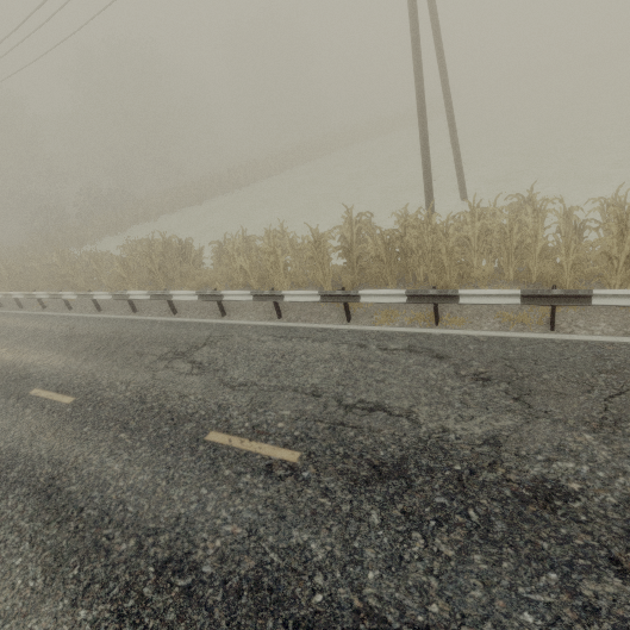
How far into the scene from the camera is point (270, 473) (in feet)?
17.8

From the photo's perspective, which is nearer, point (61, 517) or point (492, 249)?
point (61, 517)

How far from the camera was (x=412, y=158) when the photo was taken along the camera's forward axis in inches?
1126

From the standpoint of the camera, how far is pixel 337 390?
6.67m

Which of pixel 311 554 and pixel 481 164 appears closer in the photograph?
pixel 311 554

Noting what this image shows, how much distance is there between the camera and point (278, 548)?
4487 mm

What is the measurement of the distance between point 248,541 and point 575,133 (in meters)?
28.5

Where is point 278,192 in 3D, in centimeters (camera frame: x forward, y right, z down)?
(3128, -311, -1021)

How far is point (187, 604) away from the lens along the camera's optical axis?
13.8 feet

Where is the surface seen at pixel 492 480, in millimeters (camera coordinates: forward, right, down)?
(4632, 2084, 1947)

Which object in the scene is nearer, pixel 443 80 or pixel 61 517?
pixel 61 517

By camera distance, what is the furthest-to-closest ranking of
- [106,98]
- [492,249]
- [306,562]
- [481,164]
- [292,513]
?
[106,98], [481,164], [492,249], [292,513], [306,562]

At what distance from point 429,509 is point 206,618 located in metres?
2.67

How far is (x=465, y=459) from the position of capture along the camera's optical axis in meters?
4.96

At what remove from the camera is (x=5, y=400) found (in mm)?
9020

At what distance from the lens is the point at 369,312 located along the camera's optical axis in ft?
30.4

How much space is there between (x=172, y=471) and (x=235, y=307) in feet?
19.9

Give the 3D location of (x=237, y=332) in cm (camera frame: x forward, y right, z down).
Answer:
(950, -196, 44)

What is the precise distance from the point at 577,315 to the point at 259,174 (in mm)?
33081

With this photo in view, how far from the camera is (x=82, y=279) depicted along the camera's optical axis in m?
17.0

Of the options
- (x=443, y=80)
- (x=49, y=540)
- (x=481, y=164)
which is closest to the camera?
(x=49, y=540)
